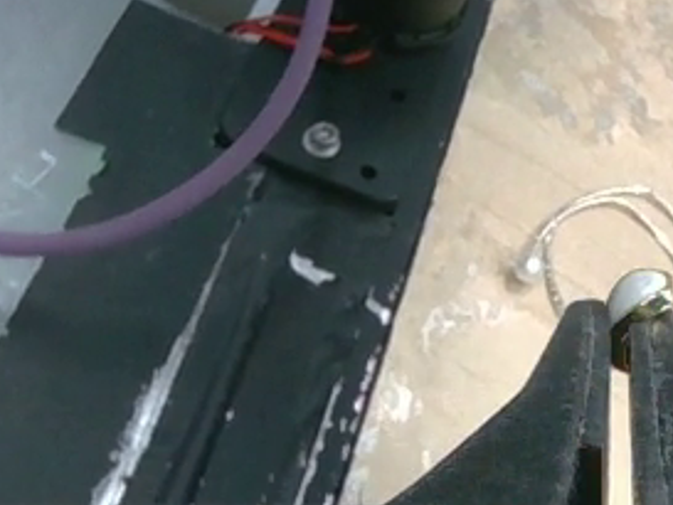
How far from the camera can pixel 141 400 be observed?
35.1cm

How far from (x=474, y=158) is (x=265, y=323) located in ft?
0.378

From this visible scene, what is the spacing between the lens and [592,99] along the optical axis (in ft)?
1.527

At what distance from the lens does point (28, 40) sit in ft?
1.327

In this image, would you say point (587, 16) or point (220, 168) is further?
point (587, 16)

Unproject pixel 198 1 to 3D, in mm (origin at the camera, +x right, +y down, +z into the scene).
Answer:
(-50, -96, 432)

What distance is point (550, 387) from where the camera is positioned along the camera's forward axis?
0.353 feet

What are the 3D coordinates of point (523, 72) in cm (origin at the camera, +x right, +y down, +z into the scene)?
(8.1, -7.9, 46.5)

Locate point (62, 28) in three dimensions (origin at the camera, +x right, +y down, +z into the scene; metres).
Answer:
(-0.092, -0.079, 0.411)

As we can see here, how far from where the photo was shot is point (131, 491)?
1.108ft

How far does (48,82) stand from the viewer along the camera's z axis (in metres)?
0.398

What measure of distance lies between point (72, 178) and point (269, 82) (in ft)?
0.254

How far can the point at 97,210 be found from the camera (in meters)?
0.377

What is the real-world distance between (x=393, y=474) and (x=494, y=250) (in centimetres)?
9.9

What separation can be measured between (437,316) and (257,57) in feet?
0.385

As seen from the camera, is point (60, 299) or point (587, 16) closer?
point (60, 299)

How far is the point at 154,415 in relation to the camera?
1.148 feet

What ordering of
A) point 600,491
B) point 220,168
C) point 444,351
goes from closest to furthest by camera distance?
point 600,491 < point 220,168 < point 444,351

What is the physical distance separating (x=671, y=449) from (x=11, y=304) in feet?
0.970

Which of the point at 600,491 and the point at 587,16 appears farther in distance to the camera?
the point at 587,16

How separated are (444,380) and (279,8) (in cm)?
16.0

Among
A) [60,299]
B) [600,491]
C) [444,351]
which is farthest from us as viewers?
[444,351]

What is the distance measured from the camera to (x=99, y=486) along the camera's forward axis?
1.100 ft
